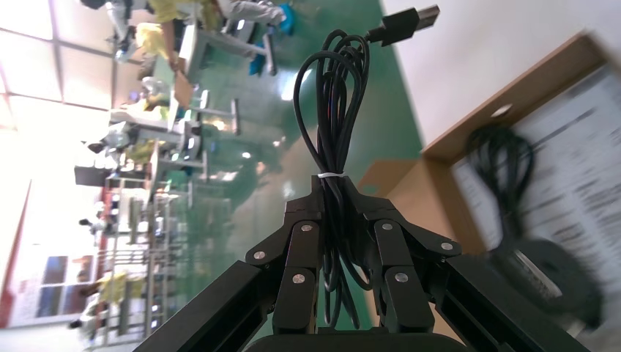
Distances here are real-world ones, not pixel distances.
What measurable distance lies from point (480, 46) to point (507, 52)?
4.0 cm

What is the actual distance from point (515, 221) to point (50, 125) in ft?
20.404

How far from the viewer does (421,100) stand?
0.463 meters

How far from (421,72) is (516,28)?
0.439 feet

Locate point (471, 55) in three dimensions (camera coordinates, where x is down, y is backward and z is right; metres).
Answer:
(-0.157, -0.398, 0.202)

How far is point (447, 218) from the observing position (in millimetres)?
350

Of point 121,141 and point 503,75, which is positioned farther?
point 121,141

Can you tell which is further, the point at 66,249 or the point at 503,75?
the point at 66,249

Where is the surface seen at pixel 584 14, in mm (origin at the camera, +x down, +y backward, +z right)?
(-157, -300, 258)

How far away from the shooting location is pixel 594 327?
0.268 metres

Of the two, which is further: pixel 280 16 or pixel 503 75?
pixel 280 16

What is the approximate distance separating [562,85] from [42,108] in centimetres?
628.0

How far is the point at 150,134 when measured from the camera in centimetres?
331.2

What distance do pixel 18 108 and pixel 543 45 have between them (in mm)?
6335

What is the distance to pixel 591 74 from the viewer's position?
0.287 metres

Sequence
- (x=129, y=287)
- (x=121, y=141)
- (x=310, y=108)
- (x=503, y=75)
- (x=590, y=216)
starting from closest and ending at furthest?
(x=590, y=216) < (x=503, y=75) < (x=310, y=108) < (x=121, y=141) < (x=129, y=287)

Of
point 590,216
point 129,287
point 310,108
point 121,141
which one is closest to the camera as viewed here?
point 590,216

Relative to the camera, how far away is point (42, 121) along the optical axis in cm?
479.1

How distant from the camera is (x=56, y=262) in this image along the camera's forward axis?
4337 mm

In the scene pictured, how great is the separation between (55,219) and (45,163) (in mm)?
891

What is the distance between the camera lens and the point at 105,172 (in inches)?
166.40

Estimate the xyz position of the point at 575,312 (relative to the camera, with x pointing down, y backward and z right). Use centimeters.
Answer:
(11.5, -27.4, 23.0)

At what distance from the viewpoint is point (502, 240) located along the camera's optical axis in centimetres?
32.7
